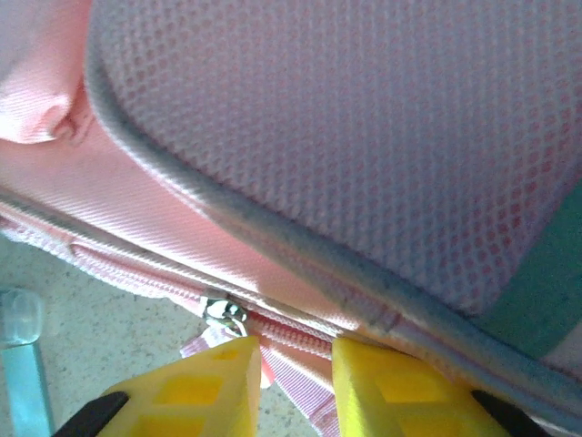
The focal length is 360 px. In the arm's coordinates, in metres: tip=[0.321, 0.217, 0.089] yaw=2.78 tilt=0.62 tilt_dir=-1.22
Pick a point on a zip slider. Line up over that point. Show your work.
Zip slider: at (224, 312)
Spot straight below the gripper: (302, 350)
Gap right in the picture: about -0.022 m
Gap up in the picture: about 0.009 m
Picture right, in the arm's axes = (cos(yaw), sin(yaw)) = (cos(2.78), sin(2.78)) = (-0.935, 0.354)
Picture up, in the arm's axes = (-sin(yaw), cos(yaw)) = (-0.354, -0.935)
Move = gap right * picture right + gap up * picture up = -0.022 * (-0.935, 0.354) + 0.009 * (-0.354, -0.935) = (0.017, -0.016) m
New position = tip + move = (0.321, 0.217) + (0.017, -0.016) = (0.338, 0.201) m
Length of the move = sqrt(0.017^2 + (-0.016)^2) = 0.023 m
Lined up before moving (within 0.02 m)? 0.023 >= 0.02, so no
